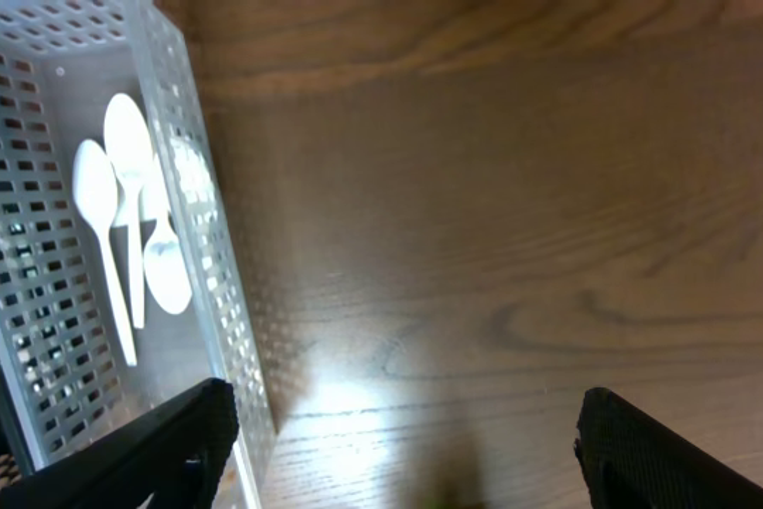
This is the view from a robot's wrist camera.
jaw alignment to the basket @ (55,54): 0.244 m to the left, then 0.065 m up
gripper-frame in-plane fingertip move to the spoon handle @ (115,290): 0.216 m to the left, then 0.095 m down
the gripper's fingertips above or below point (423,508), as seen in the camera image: above
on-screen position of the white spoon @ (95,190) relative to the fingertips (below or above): above
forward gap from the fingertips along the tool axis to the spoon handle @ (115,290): 0.223 m
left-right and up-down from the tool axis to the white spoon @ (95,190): 0.222 m to the left, then 0.023 m down
